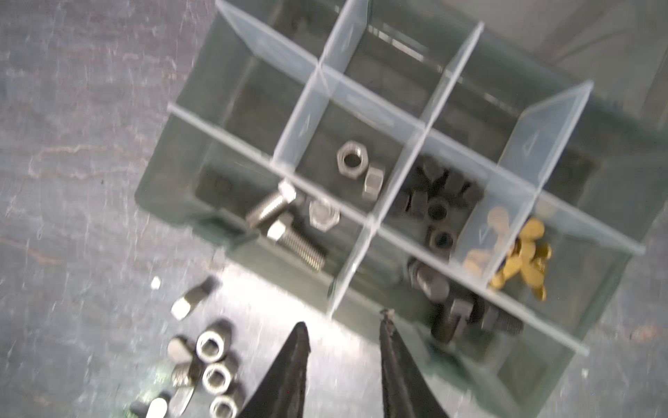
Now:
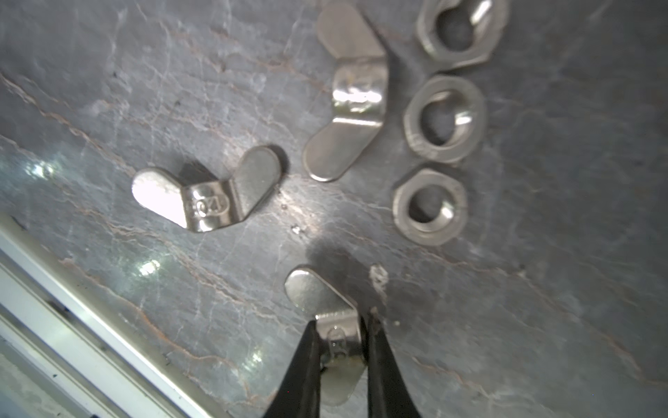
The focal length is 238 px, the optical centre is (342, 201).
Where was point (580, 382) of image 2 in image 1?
out of view
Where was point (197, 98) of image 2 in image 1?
[127, 382]
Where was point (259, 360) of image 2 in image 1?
out of view
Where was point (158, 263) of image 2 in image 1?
out of view
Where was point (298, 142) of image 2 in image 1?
[174, 388]
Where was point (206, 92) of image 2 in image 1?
[130, 379]
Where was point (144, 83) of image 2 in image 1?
[102, 383]
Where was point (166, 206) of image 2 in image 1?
out of view
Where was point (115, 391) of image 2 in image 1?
out of view
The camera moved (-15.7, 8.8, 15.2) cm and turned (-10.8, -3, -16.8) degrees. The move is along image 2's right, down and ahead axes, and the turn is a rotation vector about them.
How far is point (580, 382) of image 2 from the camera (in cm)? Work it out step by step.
In image 1: out of view, so can't triangulate
Depth ≈ 9.8 cm
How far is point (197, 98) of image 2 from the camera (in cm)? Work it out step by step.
In image 1: (127, 382)
Lens distortion: small, but non-square pixels can throw off triangulation
Depth ≈ 9.5 cm
